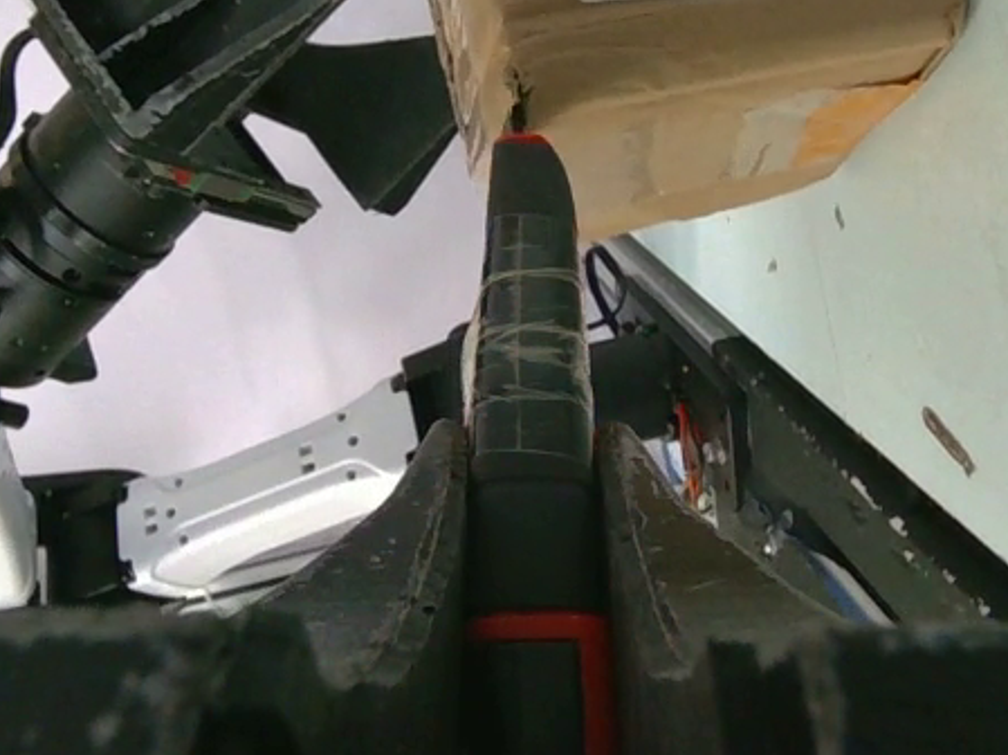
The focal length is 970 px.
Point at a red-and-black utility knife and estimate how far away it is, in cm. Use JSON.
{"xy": [528, 326], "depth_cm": 13.2}
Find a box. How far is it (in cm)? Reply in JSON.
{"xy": [665, 79], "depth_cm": 22.2}
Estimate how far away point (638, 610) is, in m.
0.079
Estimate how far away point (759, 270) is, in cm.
41.6
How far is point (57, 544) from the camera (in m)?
0.545
